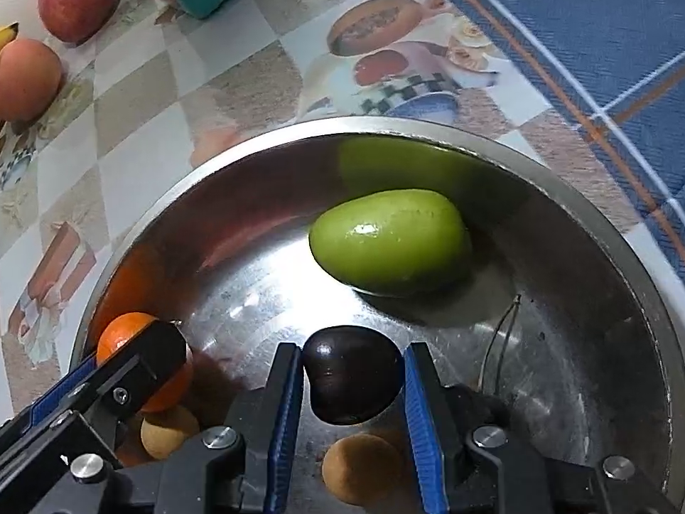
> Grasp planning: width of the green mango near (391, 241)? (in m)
0.037 meters
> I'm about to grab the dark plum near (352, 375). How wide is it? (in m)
0.027 meters
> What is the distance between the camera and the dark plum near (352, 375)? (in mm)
113 millimeters
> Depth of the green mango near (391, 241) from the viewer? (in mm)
139 millimeters
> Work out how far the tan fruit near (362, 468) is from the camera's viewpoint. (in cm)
12.9 centimeters
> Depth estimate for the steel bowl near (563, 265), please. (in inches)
5.4 inches
